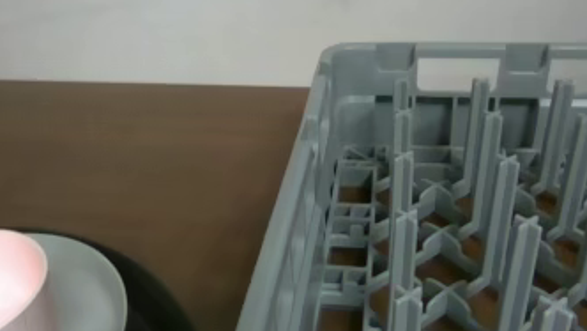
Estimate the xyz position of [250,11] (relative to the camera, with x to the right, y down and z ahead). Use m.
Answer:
(-0.047, -0.165, 0.610)

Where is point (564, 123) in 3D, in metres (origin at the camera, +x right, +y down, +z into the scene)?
(0.203, -0.032, 0.435)

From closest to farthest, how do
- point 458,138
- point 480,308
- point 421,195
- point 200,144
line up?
point 480,308 < point 421,195 < point 458,138 < point 200,144

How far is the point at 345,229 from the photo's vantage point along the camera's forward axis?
393mm

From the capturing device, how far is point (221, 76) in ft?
2.15

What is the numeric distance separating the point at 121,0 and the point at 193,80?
119 mm

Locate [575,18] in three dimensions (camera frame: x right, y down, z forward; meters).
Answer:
(0.273, -0.143, 0.559)

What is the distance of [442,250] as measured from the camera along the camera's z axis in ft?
1.21

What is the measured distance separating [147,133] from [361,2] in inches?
9.99

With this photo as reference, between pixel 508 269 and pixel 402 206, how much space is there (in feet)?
0.41

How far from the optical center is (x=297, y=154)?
11.89 inches

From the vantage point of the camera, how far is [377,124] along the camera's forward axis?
0.47 meters

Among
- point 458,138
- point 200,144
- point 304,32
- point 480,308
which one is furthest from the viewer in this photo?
point 304,32

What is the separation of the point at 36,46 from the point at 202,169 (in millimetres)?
327

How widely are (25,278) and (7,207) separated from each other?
22.5 centimetres

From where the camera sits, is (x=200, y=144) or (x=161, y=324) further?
(x=200, y=144)

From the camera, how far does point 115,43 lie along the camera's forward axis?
65.6 cm

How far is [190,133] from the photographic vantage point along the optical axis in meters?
0.56

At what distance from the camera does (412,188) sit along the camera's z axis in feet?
1.40

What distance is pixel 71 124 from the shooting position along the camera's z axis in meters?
0.59

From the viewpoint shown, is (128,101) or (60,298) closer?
(60,298)

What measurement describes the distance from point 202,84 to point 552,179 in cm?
39.4

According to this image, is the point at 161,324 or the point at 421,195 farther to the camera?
the point at 421,195
